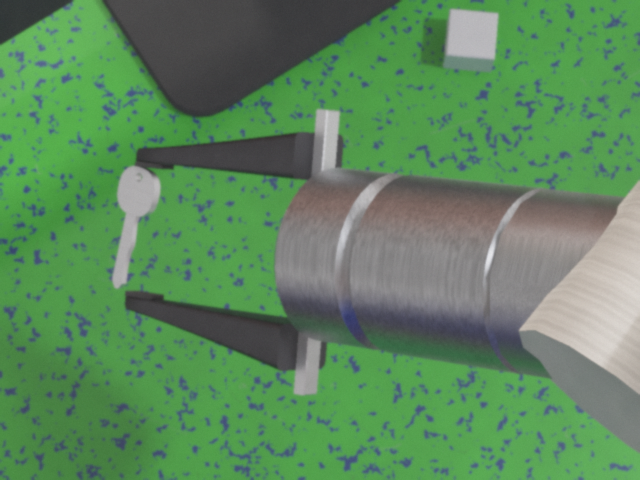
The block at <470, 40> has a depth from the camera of 136 centimetres.
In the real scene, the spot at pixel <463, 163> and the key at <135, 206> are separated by 43 centimetres, point to point.
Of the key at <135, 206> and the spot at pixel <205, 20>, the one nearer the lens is the key at <135, 206>.
